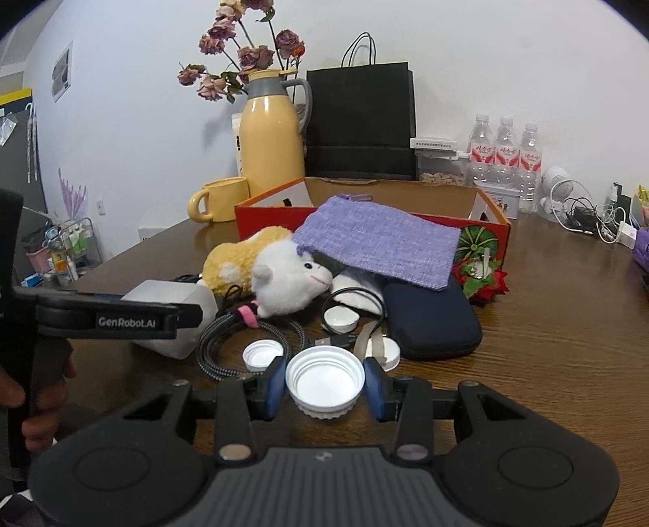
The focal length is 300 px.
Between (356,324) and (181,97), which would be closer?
(356,324)

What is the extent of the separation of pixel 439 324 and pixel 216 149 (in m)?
0.954

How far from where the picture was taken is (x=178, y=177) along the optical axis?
100.1 centimetres

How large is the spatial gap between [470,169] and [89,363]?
76.7cm

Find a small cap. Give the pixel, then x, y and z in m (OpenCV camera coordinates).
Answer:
[263, 354], at (-0.045, 0.045, 0.215)

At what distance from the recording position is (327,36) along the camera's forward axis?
0.590 metres

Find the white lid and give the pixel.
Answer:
(325, 383)

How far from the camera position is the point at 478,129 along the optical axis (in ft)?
1.875

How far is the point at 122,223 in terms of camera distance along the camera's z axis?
50.42 inches

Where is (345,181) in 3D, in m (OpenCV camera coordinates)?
(0.038, -0.201, 0.520)

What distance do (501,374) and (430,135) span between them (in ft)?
2.139

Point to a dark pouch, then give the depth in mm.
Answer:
(430, 320), 210 mm

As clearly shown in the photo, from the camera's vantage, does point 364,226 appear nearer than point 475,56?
Yes

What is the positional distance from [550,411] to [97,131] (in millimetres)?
1851

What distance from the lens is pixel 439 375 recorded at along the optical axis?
19.6cm

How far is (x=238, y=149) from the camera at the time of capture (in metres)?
0.652

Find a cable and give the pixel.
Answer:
[252,337]

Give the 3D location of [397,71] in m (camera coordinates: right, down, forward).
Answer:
(0.154, -0.467, 0.500)

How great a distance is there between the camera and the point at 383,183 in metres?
0.501

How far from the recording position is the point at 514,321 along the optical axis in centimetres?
24.3

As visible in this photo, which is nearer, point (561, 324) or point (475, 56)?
point (561, 324)
